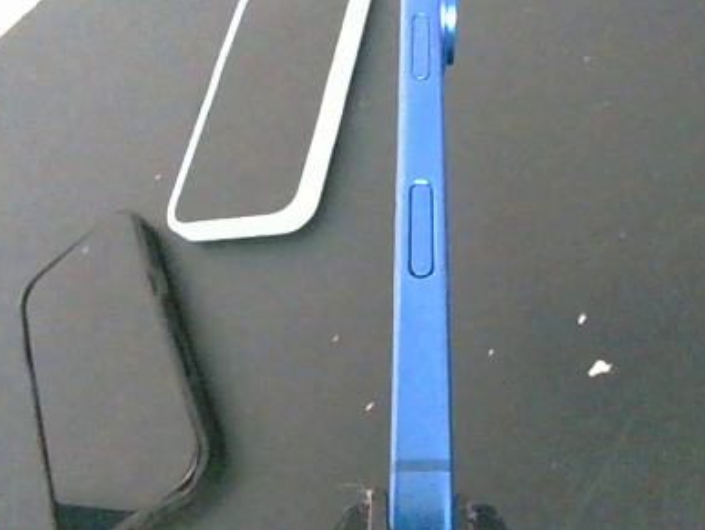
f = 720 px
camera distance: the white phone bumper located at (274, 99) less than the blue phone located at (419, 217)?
nope

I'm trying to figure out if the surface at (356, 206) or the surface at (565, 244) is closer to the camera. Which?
surface at (565, 244)

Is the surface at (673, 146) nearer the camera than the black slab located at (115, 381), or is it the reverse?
surface at (673, 146)

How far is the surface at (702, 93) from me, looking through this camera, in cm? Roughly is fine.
24

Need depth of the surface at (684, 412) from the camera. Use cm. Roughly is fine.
20

